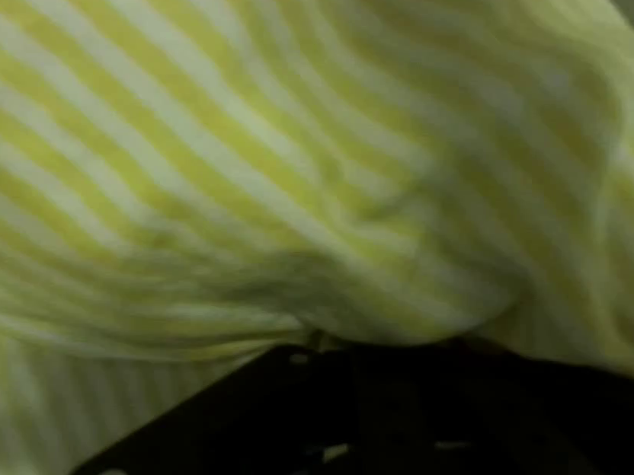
The photo places point (423,304) at a depth of 113 millimetres.
The photo places point (411,293) at a depth of 112 millimetres.
The photo places point (139,473) at a depth of 86 millimetres.
The photo places point (296,473) at a depth of 118 millimetres.
The photo places point (190,416) at a depth of 100 millimetres.
